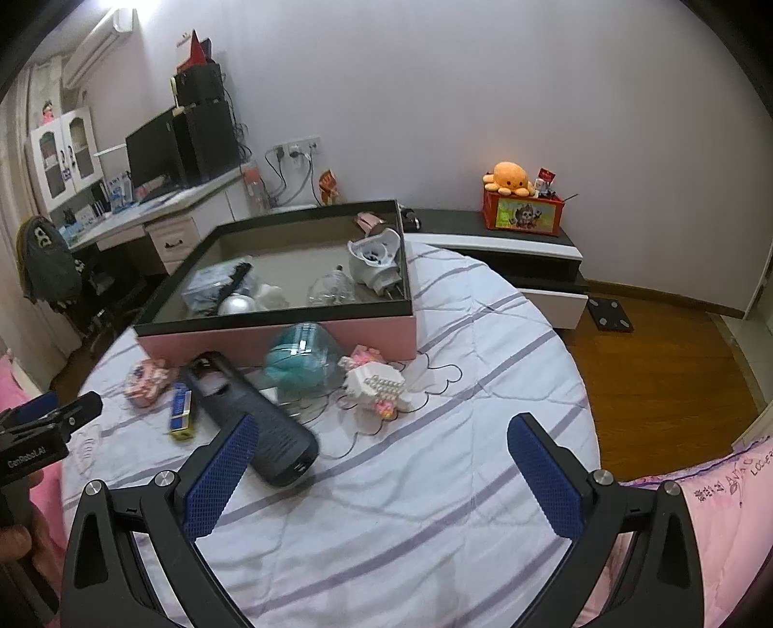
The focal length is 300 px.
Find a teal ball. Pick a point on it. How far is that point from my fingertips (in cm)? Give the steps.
Where the fingertips would meet: pixel (383, 413), depth: about 12.9 cm
Teal ball: pixel (301, 363), depth: about 20.5 cm
Forward = object depth - fingertip depth = 20.5 - 12.9 = 7.6 cm
Right of the fingertips: about -5.8 cm
Down from the fingertips: about -1.4 cm
Distance = sqrt(forward^2 + right^2 + down^2) = sqrt(7.6^2 + (-5.8)^2 + (-1.4)^2) = 9.7 cm
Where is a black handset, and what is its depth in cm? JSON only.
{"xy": [278, 438], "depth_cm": 16.7}
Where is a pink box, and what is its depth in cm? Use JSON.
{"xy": [234, 345], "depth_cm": 23.5}
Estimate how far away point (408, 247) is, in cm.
38.8
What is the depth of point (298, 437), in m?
0.168
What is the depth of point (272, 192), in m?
1.338
